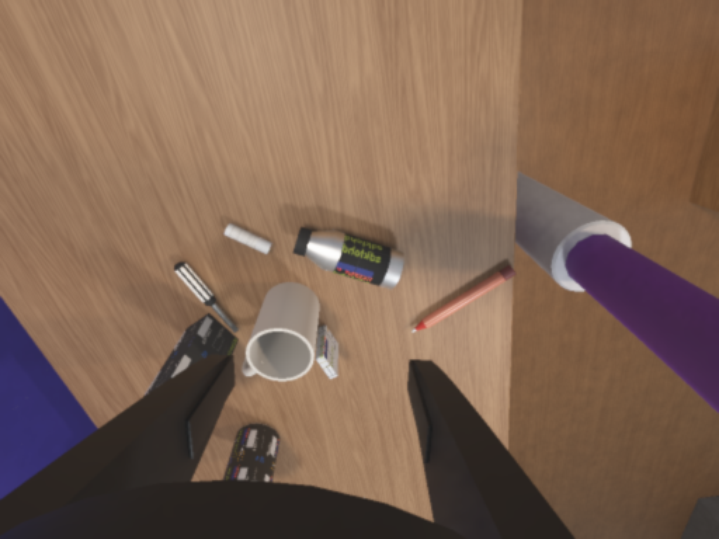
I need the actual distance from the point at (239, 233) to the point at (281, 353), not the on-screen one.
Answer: about 14.4 cm
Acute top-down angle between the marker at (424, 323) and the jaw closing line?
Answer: about 39 degrees
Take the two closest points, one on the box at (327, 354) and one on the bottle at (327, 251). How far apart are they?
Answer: about 8.9 cm
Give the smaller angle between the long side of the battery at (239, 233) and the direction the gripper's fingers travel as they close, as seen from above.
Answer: about 28 degrees
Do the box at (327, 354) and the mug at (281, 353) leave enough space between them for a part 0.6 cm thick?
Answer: yes
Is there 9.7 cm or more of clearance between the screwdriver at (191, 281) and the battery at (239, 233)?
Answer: no
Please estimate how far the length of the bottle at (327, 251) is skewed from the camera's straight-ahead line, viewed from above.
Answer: about 66 degrees
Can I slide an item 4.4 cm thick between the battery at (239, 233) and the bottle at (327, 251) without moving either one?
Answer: no
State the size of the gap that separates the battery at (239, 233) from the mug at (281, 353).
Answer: about 4.4 cm
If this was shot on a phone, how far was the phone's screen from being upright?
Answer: about 63 degrees
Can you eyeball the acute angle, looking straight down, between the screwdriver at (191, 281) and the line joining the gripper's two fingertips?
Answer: about 60 degrees
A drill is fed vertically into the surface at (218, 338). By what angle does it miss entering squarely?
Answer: about 90 degrees
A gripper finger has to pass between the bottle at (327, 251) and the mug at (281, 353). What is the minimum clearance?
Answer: about 4.3 cm
